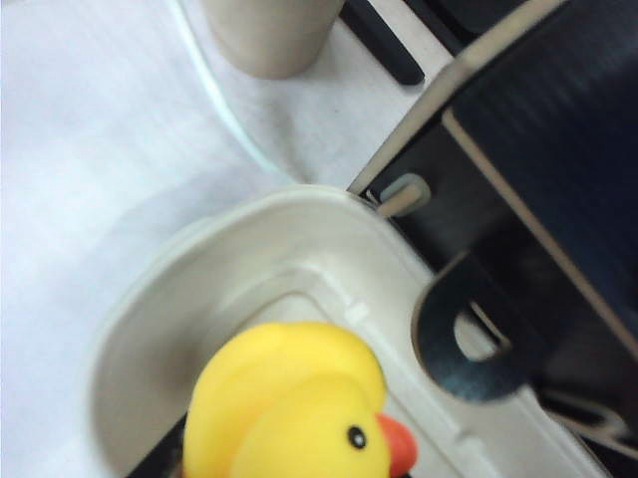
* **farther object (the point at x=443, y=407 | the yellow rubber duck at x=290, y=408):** point at x=443, y=407
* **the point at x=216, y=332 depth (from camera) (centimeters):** 17.6
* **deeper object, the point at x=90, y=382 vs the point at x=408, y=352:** point at x=408, y=352
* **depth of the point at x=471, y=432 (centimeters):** 18.5
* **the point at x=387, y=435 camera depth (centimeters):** 7.5
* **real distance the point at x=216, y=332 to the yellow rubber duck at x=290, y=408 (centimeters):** 10.9
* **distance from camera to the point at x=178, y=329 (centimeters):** 15.9
